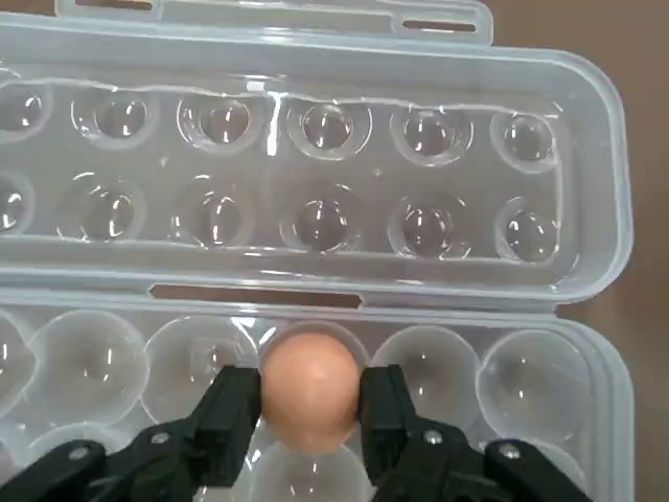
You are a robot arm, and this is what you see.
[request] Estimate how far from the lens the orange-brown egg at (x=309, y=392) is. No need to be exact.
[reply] Estimated at 5 inches.
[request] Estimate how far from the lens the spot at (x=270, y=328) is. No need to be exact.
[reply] Estimated at 7 inches.
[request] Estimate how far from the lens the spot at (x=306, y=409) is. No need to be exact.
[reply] Estimated at 5 inches.
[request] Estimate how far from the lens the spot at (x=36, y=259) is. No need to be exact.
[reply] Estimated at 7 inches.
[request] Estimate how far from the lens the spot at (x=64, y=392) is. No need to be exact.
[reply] Estimated at 7 inches.
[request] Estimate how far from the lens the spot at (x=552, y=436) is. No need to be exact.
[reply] Estimated at 7 inches.
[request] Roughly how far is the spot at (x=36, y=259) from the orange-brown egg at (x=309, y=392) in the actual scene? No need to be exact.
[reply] Roughly 5 inches.
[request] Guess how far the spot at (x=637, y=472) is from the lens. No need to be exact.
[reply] 8 inches, roughly.
